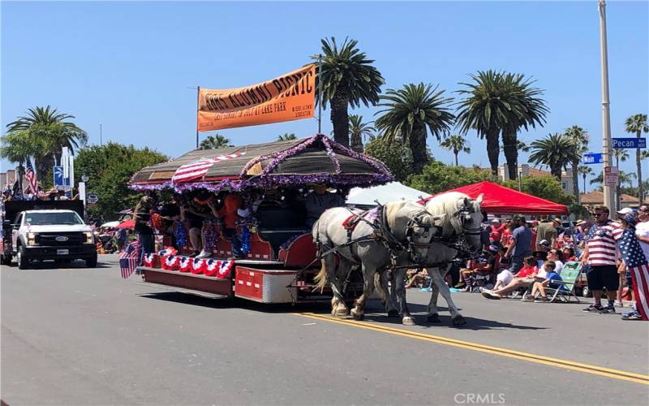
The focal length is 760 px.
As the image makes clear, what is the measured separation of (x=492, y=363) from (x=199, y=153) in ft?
31.1

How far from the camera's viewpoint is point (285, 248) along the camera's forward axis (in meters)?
13.7

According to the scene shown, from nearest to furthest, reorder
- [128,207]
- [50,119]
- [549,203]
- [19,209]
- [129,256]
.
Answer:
[129,256], [549,203], [19,209], [128,207], [50,119]

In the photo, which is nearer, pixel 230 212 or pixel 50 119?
pixel 230 212

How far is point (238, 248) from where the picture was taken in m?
14.6

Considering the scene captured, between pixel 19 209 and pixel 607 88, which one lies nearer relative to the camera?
pixel 607 88

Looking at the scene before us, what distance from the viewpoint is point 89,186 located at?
71.2 metres

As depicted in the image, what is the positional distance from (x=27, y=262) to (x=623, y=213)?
20.3 m

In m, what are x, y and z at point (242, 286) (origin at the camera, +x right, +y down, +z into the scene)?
(-1.50, 1.51, 13.89)

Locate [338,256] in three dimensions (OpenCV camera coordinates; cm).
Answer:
(24, 91, 1304)

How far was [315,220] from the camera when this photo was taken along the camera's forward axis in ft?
47.3

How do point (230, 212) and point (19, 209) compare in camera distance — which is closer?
point (230, 212)

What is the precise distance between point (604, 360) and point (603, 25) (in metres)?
13.0

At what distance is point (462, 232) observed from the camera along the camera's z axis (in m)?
11.6

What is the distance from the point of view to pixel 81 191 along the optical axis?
4144 centimetres

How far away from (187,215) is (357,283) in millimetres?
4566

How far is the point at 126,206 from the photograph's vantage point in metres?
61.1

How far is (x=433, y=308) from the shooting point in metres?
12.3

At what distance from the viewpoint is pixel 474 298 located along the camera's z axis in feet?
57.5

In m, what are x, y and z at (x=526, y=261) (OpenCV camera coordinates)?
(4.76, 1.39, 18.02)

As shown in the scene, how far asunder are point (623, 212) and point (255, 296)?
6.58 meters

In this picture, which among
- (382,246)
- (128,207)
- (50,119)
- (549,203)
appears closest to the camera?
(382,246)

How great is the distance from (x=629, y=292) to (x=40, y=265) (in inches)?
811
